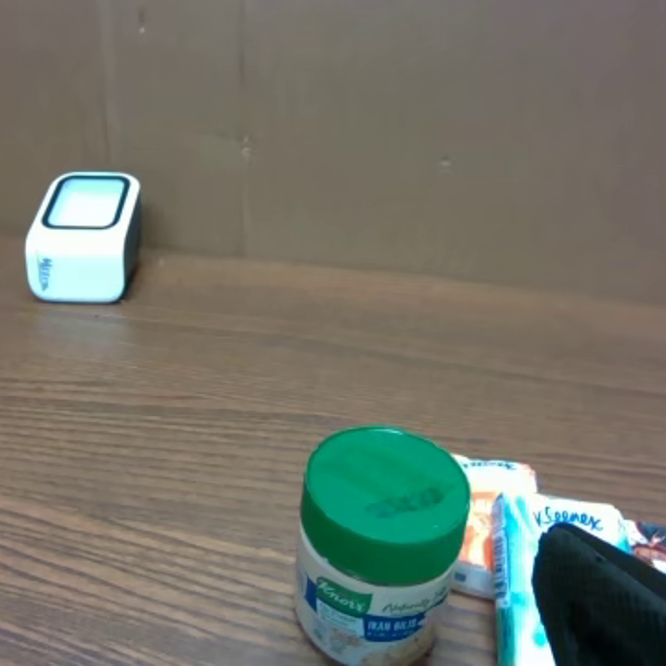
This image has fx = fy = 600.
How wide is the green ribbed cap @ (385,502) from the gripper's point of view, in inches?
2.4 inches.

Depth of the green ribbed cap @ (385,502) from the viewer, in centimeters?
22.7 centimeters.

